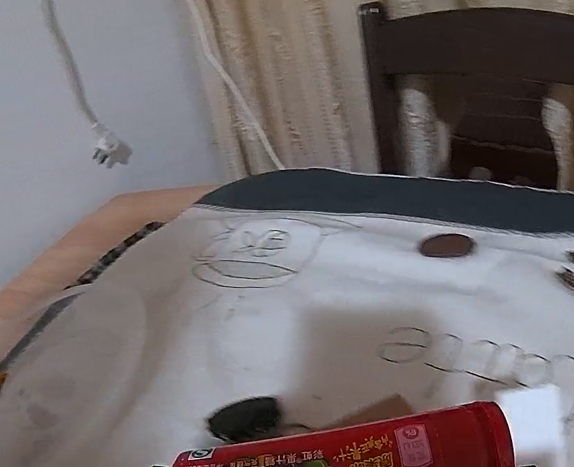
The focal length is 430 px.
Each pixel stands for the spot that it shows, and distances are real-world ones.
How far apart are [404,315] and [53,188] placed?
25.03 inches

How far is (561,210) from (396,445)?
34.7cm

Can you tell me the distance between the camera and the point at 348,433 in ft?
0.32

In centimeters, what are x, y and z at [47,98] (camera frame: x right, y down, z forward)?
(-41.0, -25.7, 63.5)

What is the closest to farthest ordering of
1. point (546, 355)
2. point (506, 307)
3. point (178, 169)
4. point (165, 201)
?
point (546, 355) → point (506, 307) → point (165, 201) → point (178, 169)

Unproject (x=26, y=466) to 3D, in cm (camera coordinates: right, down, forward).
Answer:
(-19.7, 14.8, 23.5)

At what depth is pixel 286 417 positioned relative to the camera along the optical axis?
0.22 meters

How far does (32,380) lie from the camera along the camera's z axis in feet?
1.05

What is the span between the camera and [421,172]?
0.66 m

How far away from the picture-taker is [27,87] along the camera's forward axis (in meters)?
0.60

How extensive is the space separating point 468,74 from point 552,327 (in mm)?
391

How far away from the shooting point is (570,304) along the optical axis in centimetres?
23.8

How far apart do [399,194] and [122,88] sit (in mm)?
596

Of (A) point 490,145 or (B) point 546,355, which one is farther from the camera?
(A) point 490,145

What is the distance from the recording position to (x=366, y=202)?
16.93 inches

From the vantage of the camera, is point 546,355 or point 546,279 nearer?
point 546,355

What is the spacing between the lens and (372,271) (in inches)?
12.71

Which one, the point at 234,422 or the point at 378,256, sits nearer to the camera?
the point at 234,422

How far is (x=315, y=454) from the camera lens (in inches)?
3.62

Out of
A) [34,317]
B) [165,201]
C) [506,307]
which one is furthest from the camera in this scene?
[165,201]

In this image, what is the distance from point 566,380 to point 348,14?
577mm

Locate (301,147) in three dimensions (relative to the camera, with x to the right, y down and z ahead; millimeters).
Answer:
(23, -160, 782)

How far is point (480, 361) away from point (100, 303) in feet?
1.12
